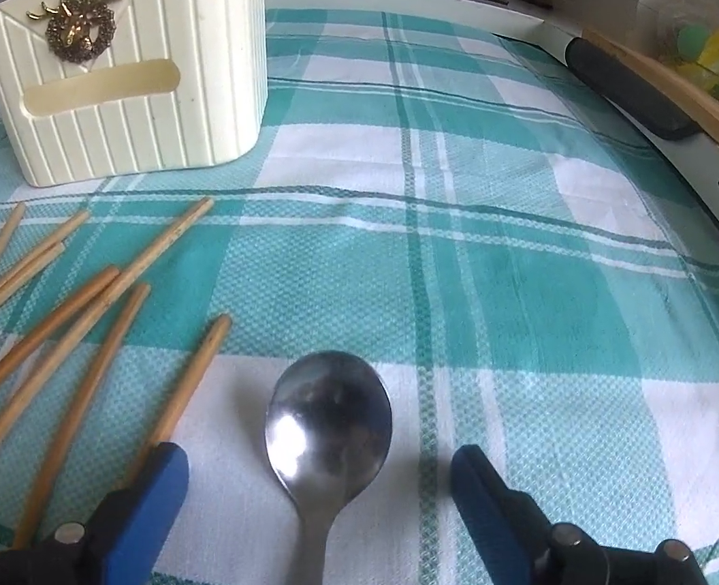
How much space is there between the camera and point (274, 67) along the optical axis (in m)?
0.343

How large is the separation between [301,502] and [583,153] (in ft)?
1.030

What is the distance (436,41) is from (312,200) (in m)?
0.407

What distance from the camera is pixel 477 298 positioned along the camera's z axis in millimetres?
167

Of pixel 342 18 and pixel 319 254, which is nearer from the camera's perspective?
pixel 319 254

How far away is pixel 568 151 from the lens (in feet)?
0.922

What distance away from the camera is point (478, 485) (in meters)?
0.089

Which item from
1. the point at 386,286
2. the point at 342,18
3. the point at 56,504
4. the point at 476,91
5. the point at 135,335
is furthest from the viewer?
the point at 342,18

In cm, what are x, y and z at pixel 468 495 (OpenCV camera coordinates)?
(2.9, 5.0, 9.5)

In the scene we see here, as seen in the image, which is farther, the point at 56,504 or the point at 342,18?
the point at 342,18

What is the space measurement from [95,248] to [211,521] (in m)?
0.138

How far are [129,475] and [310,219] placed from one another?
13.2cm

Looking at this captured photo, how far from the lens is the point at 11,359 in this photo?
0.116 metres

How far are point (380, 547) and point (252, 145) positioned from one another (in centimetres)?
21.6

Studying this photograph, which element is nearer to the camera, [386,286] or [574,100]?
[386,286]

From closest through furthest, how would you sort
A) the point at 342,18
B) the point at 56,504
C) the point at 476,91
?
1. the point at 56,504
2. the point at 476,91
3. the point at 342,18

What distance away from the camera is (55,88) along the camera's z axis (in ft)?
0.524

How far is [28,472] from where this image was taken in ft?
0.315

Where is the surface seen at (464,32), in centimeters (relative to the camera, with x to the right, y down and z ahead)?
(16.2, -38.7, 52.2)

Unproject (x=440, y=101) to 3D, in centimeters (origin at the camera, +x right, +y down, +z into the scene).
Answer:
(6.7, -15.5, 31.0)

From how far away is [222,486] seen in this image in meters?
0.107

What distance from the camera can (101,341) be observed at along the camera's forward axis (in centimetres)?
13.5
